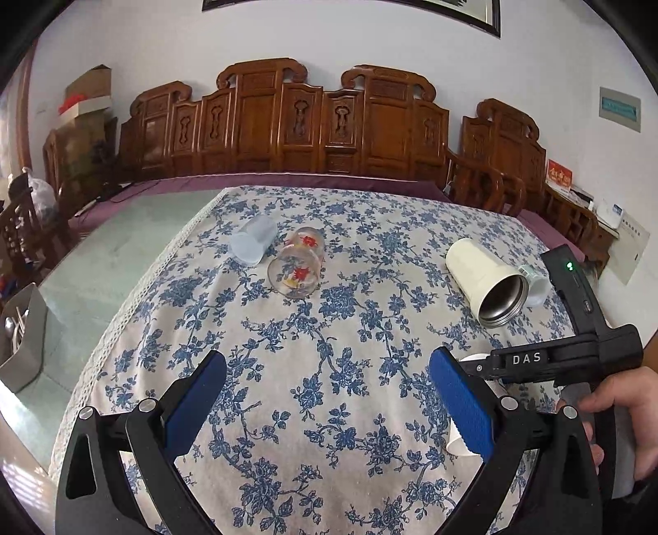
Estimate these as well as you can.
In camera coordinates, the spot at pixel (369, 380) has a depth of 245 millimeters.
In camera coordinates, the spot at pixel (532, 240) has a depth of 584 millimeters.
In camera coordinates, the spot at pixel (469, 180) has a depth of 928 millimeters.
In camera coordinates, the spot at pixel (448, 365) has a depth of 96 millimeters.
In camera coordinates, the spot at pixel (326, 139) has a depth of 1191 millimeters.
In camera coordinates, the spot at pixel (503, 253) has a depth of 489 millimeters.
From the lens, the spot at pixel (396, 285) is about 371 millimeters away.
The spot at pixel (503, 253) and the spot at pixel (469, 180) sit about 613 millimeters from each other.
